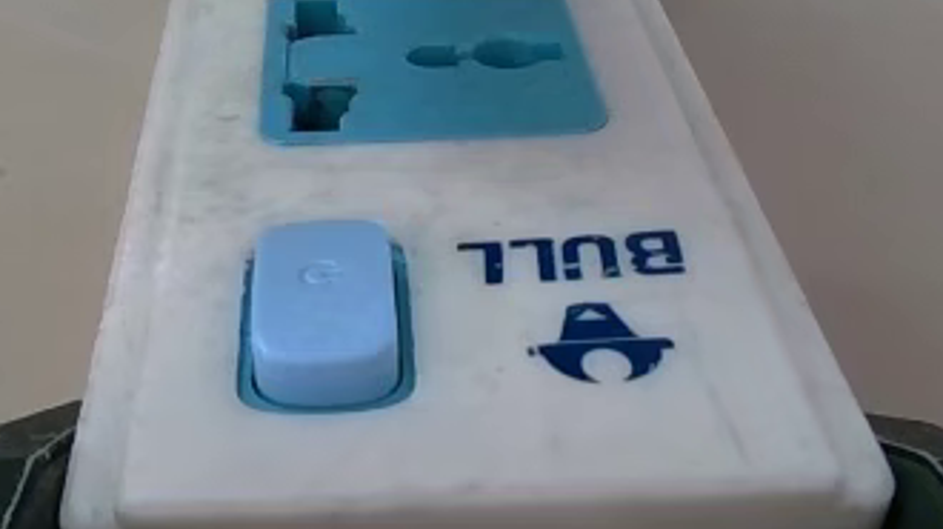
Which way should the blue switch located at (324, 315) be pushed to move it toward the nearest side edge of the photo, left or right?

left

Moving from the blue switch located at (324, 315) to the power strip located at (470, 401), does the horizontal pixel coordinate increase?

yes

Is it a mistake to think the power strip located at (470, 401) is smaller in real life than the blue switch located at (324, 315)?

yes

